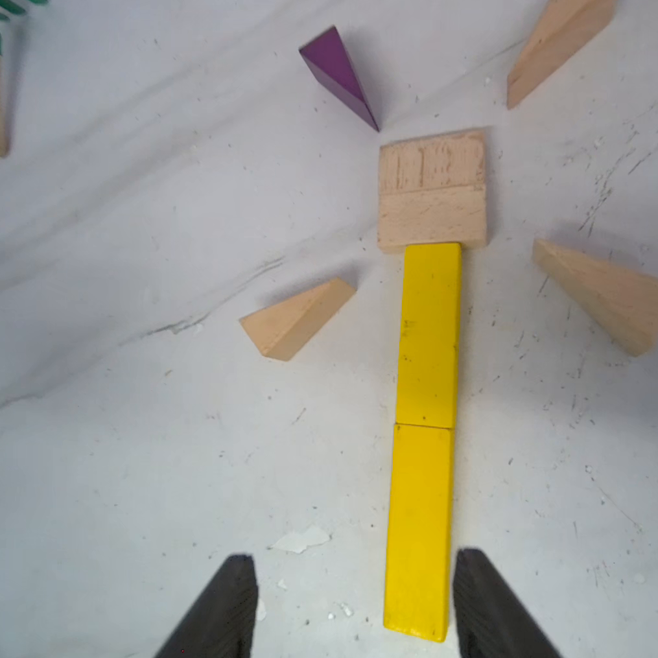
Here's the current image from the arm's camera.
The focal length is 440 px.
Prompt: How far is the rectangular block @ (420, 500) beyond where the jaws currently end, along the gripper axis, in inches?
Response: 3.8 inches.

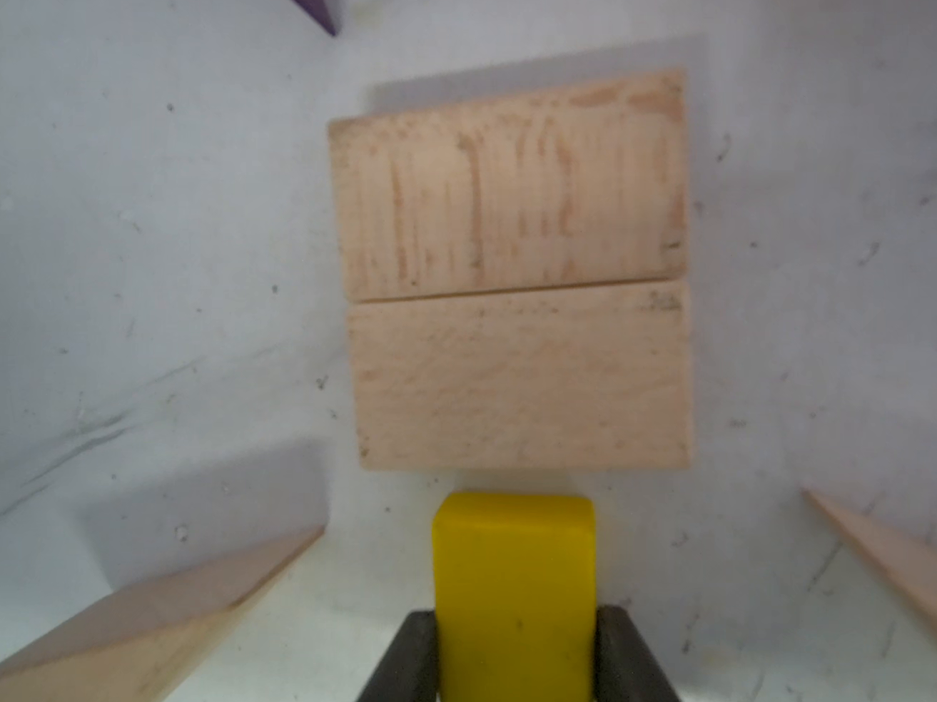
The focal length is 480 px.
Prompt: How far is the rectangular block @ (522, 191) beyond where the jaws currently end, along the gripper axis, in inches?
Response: 0.8 inches.

